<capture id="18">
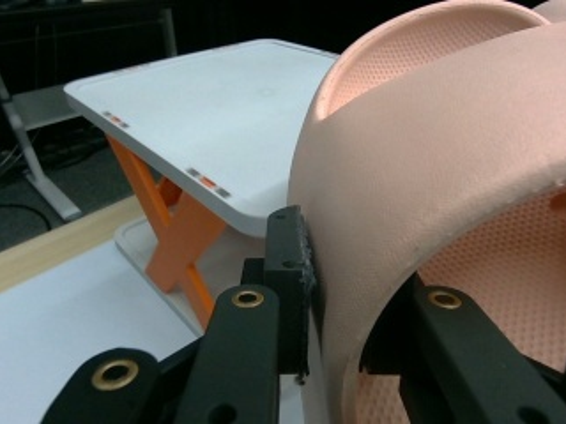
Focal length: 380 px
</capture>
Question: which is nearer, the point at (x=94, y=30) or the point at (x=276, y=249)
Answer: Going with the point at (x=276, y=249).

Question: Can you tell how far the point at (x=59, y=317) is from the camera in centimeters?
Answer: About 33.9 cm.

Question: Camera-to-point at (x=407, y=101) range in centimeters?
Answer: The point at (x=407, y=101) sits about 8.1 cm away.

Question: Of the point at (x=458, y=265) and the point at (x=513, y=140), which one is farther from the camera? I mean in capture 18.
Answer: That's the point at (x=458, y=265).

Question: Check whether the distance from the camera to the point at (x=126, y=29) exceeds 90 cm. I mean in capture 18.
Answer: Yes

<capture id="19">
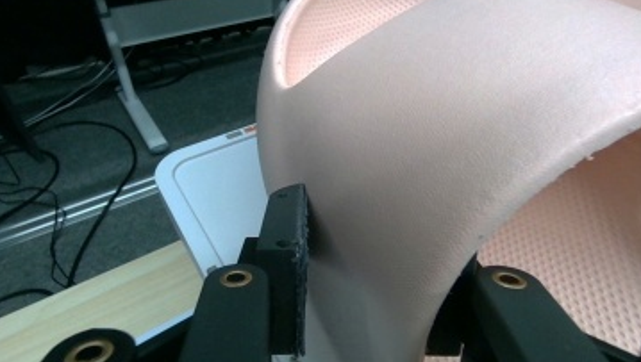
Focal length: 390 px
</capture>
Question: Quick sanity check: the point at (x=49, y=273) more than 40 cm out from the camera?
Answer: Yes

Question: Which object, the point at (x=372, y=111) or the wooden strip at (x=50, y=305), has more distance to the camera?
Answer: The wooden strip at (x=50, y=305) is the farther one.

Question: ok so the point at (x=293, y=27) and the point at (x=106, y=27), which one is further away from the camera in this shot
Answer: Probably the point at (x=106, y=27).

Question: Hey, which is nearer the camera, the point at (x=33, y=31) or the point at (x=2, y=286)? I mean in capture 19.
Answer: The nearer one is the point at (x=2, y=286).

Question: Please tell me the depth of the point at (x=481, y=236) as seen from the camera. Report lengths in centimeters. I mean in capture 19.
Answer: 6.5 cm from the camera.

